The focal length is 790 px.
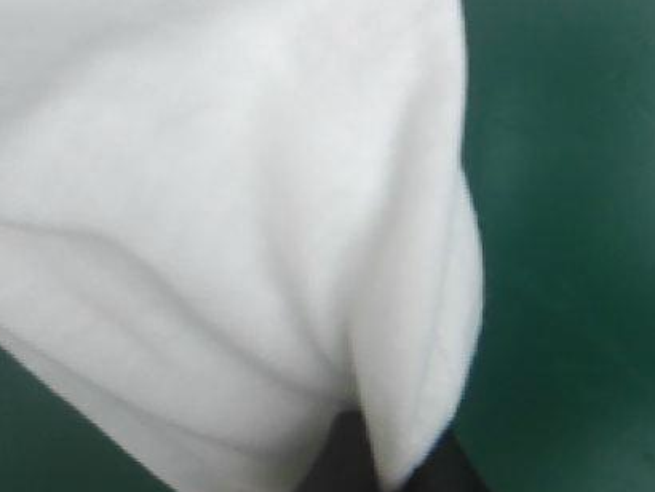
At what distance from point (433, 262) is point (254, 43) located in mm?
40

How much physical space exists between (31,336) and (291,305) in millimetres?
46

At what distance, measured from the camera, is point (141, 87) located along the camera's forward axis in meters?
0.120

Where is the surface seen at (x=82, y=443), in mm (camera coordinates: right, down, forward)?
(-44, 36, 147)

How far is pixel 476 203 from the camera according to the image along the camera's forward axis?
11.8cm

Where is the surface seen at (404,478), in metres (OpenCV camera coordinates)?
(0.010, 0.030, 0.100)

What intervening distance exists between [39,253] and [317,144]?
5.0 centimetres

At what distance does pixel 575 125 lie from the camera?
11.2 centimetres

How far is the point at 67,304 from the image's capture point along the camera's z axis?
133 millimetres

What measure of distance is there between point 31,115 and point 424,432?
0.075 metres

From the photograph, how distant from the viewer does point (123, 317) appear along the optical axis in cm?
13.0

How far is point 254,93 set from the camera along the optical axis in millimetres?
117

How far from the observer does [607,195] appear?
0.371ft

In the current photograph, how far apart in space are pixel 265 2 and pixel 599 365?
0.241 feet

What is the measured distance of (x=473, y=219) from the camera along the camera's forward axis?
0.118 metres

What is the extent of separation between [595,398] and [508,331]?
0.056 ft

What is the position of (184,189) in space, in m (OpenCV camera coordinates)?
(-0.021, -0.009, 0.121)

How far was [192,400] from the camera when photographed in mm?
129
